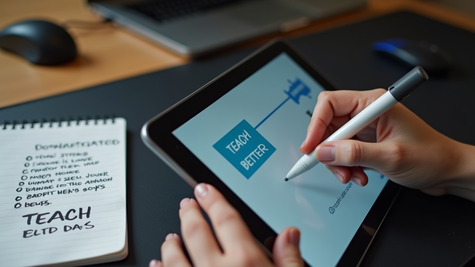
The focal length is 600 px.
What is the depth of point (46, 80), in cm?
68.6
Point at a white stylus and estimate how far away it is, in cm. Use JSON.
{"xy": [365, 116], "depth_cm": 50.1}
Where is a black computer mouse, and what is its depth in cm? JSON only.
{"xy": [415, 54], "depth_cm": 74.2}
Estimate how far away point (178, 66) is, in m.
0.732
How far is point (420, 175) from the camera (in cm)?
53.3
